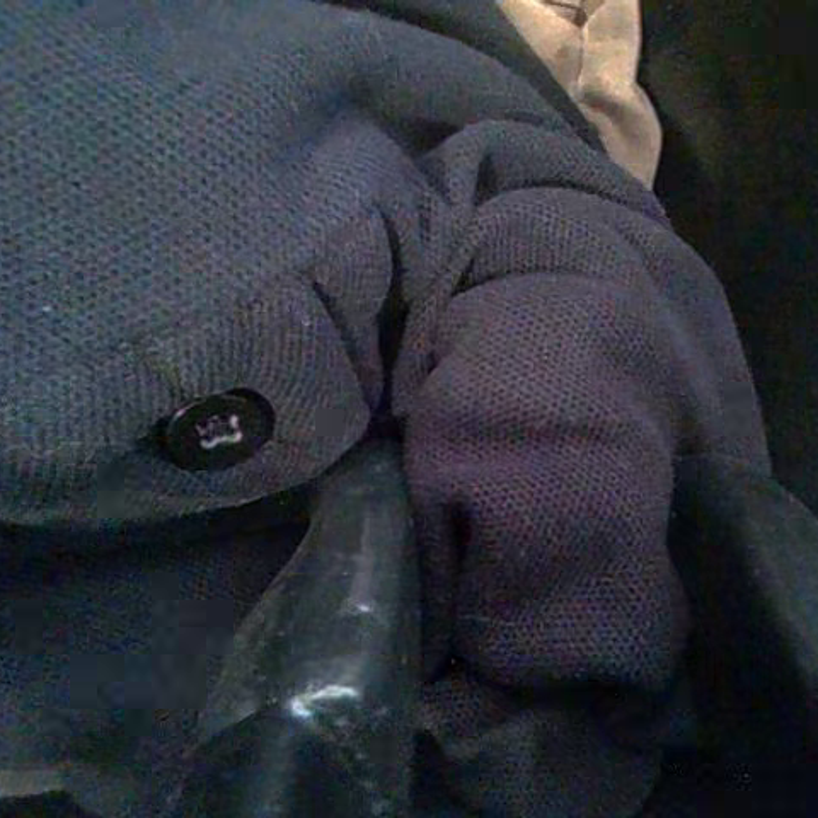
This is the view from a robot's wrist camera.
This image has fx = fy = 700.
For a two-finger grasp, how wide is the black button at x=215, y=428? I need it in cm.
1.2 centimeters

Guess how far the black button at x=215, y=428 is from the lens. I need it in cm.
7.2 centimeters

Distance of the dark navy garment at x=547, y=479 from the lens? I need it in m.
0.074 meters

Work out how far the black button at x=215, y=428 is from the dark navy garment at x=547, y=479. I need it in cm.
3.5 centimeters

